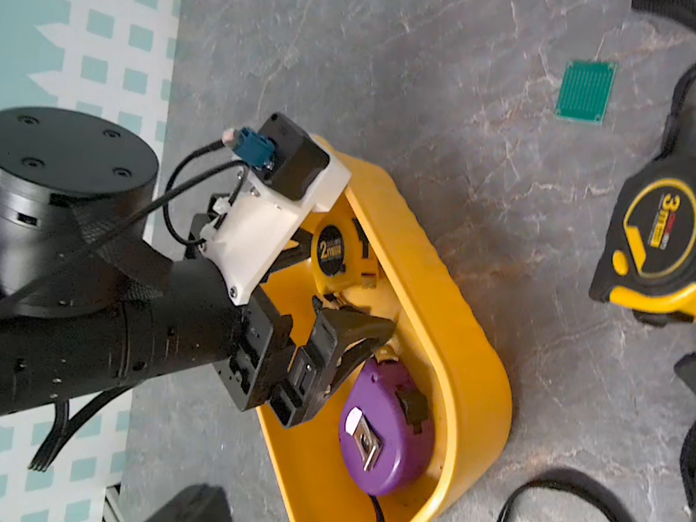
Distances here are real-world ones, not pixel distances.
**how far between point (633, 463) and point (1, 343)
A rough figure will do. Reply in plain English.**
I get 287 mm.

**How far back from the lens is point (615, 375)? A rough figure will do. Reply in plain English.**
I'd estimate 227 mm.

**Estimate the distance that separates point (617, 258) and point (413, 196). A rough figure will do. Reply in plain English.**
roughly 183 mm

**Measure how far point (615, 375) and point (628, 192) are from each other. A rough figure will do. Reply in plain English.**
Close to 88 mm.

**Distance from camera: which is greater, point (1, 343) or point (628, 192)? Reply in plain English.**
Point (1, 343) is further.

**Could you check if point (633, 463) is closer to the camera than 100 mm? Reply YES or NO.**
NO

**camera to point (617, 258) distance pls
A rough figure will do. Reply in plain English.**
The camera is 189 mm from point (617, 258).

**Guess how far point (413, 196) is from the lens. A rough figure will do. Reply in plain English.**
I'd say 356 mm.

